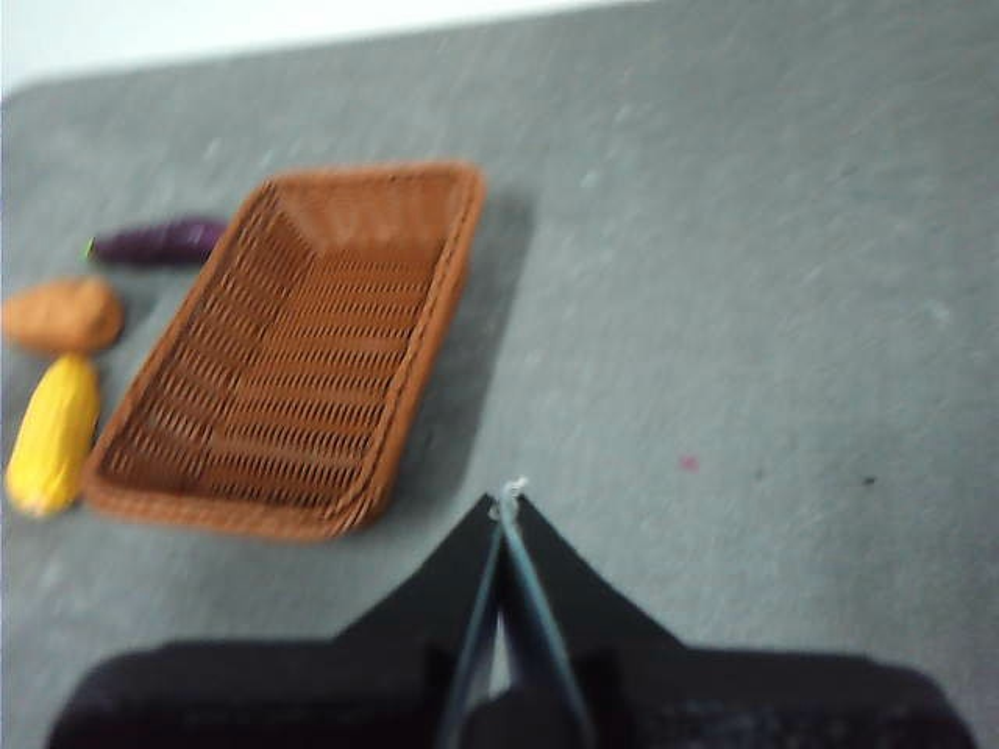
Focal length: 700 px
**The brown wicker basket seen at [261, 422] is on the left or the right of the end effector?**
left

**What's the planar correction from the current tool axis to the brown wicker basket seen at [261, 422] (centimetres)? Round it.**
left: 17 cm and down: 13 cm

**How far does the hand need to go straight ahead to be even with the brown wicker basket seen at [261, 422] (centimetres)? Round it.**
31 cm

